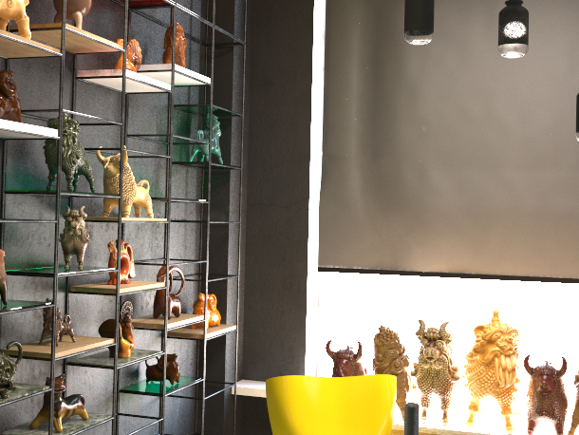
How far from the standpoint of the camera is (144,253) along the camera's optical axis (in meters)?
4.66

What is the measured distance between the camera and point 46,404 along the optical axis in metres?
3.55

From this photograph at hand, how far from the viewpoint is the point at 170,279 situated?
4721mm

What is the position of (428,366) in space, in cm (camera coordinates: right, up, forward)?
(75, -80, 458)

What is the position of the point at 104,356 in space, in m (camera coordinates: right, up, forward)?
(-0.90, -0.68, 4.12)

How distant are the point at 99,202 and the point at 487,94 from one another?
8.03 feet

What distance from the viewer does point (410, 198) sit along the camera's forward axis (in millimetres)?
5230

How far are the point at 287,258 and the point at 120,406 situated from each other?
1562 mm

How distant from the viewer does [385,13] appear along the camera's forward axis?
5.31m

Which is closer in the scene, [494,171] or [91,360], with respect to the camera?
[91,360]

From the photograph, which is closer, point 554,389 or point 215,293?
point 554,389

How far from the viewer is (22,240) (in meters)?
3.60

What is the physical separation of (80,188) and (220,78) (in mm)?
1630

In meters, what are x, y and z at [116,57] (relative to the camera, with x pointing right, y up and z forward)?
(-0.89, 0.83, 4.30)

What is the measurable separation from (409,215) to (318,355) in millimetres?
1211

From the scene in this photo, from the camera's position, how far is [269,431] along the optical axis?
555 centimetres

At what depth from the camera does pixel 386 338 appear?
465 cm

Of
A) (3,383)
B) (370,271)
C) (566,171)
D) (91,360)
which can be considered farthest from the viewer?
(370,271)

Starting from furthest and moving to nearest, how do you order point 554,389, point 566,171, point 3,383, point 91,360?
1. point 566,171
2. point 554,389
3. point 91,360
4. point 3,383

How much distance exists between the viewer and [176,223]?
5.02m

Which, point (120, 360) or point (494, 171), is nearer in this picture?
point (120, 360)

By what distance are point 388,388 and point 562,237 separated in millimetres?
1591

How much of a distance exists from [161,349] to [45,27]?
2.14 meters
